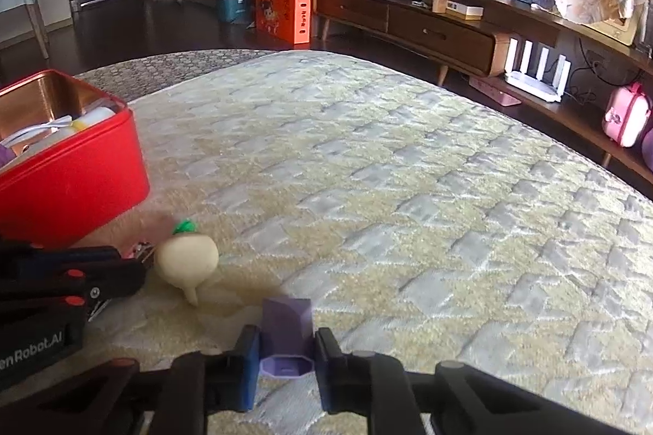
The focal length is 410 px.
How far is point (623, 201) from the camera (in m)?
0.25
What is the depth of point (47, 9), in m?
3.07
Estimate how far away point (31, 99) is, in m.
0.31
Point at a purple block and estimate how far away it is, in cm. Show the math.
Position in the image: (286, 320)
Endpoints: (287, 297), (287, 377)
Size in pixels = 377 - 297 = 80 px
Actual size: about 3.0 cm
Distance = focal length * actual size / size in pixels = 410 * 3.0 / 80 = 15.4 cm
